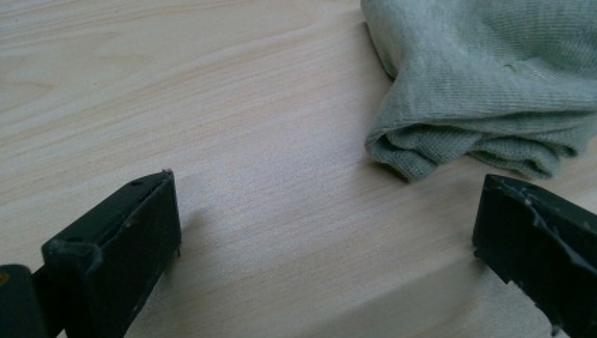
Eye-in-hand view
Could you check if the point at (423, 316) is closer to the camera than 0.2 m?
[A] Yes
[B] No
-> A
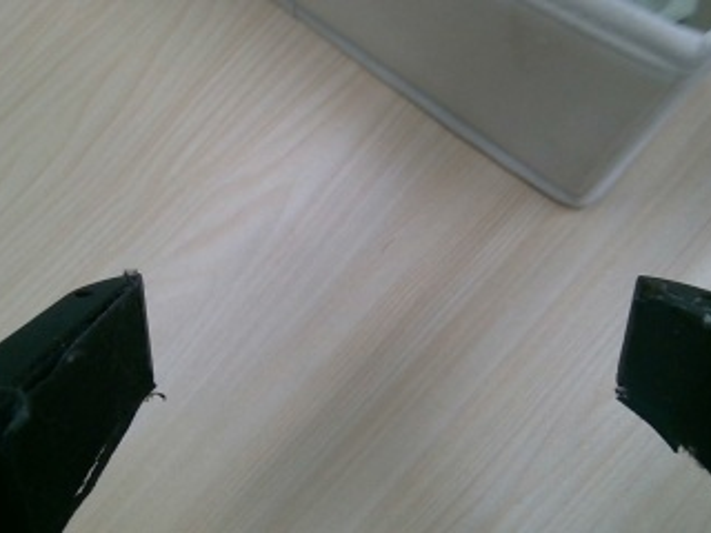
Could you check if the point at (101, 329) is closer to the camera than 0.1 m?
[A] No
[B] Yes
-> B
